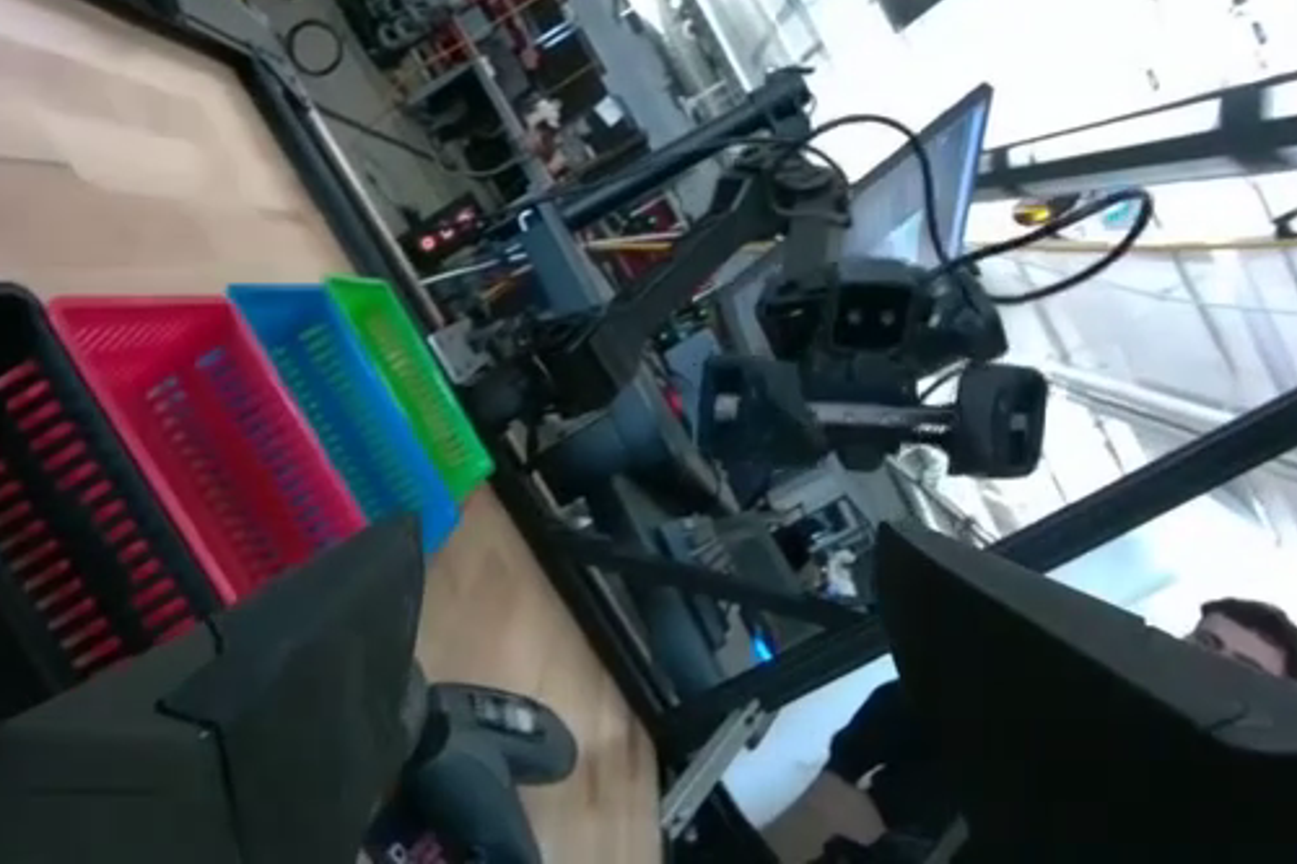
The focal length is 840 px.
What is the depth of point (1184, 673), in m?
0.065
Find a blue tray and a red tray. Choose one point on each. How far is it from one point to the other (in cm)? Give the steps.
Blue tray: at (317, 354), depth: about 47.0 cm
Red tray: at (224, 447), depth: about 37.5 cm
Difference across the image: about 4.9 cm
Depth difference = 47.0 - 37.5 = 9.5 cm
Straight-line distance = sqrt(difference across the image^2 + depth difference^2) = sqrt(4.9^2 + 9.5^2) = 10.7 cm
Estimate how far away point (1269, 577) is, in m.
3.229
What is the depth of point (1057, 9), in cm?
346.8
